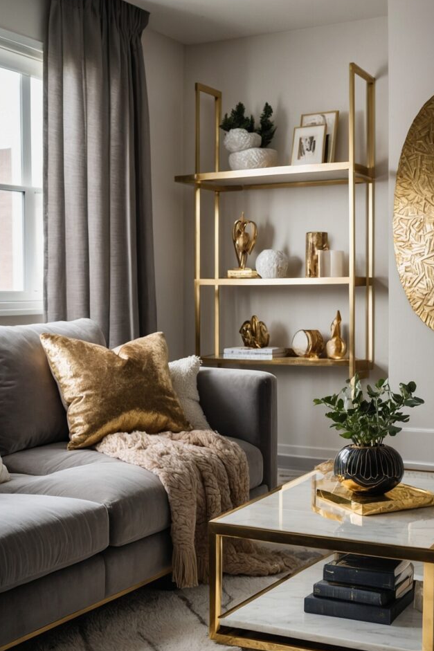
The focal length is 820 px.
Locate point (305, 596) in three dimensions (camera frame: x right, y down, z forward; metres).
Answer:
(0.25, 0.76, 2.29)

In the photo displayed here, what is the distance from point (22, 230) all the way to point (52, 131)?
489 mm

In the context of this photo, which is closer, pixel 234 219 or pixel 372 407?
pixel 372 407

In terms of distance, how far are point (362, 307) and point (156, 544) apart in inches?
94.4

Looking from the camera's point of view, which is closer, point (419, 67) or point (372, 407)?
point (372, 407)

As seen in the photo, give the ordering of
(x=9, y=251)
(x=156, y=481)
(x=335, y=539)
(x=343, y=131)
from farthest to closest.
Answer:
(x=343, y=131) > (x=9, y=251) > (x=156, y=481) > (x=335, y=539)

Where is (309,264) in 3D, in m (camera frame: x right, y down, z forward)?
(0.51, -0.34, 4.57)

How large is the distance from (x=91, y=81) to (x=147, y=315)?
124cm

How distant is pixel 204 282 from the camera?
188 inches

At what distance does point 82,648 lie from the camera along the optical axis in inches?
88.3

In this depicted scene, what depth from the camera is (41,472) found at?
8.97ft

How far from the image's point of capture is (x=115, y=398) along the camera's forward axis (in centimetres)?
299

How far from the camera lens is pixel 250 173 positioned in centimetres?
453

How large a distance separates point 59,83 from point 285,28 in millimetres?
1537

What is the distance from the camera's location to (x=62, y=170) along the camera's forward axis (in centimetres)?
392

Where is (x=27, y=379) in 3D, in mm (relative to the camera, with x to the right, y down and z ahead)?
(-686, 195, 2976)

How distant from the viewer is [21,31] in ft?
12.5

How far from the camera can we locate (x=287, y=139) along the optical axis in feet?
15.7

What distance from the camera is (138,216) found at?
447 centimetres

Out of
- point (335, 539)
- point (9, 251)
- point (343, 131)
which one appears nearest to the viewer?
point (335, 539)

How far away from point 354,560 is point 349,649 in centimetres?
23

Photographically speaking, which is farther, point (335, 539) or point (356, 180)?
point (356, 180)

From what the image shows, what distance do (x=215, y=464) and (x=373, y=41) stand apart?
9.27 ft
